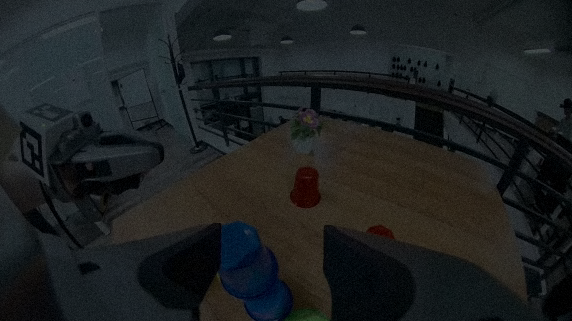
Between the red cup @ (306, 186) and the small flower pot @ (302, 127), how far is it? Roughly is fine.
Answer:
20 centimetres
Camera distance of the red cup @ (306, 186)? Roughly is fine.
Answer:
31 centimetres
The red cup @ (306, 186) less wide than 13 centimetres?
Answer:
Yes
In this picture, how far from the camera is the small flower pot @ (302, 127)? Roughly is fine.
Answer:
44 centimetres
